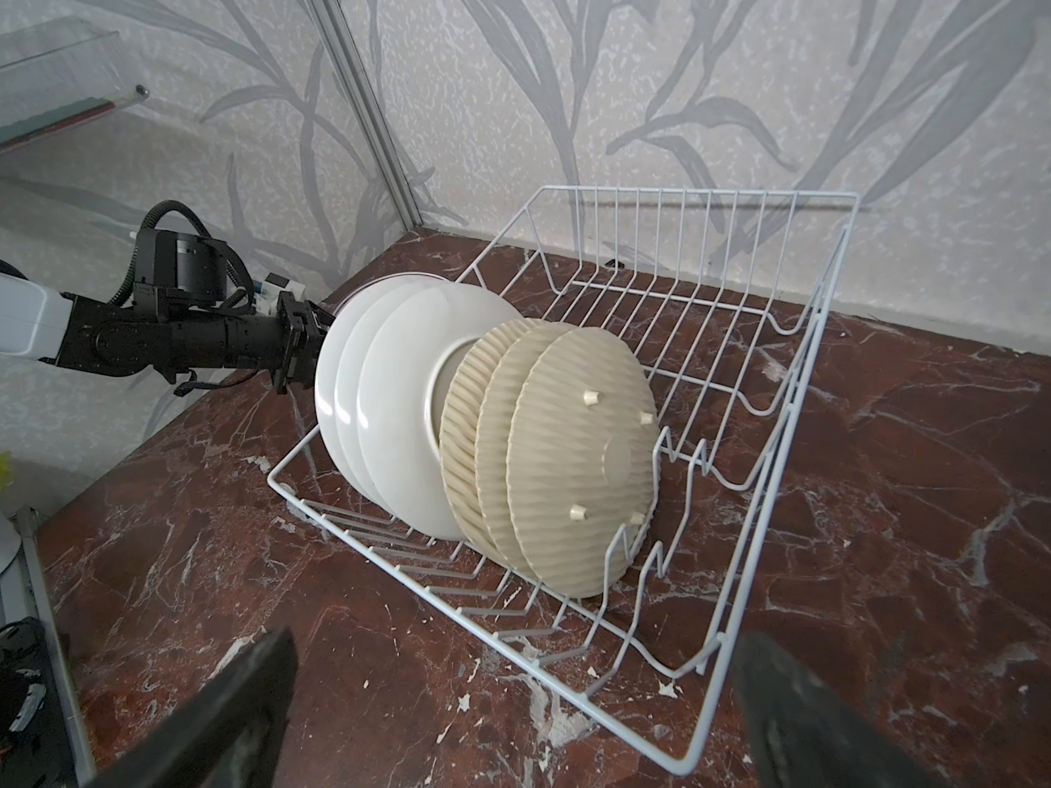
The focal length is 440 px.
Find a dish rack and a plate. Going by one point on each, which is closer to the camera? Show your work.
Dish rack: at (702, 272), depth ≈ 56.5 cm
Plate: at (448, 316), depth ≈ 34.9 cm
Depths: 34.9 < 56.5
Answer: plate
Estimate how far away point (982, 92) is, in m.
0.342
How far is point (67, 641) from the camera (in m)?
0.449
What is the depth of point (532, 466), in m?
0.275
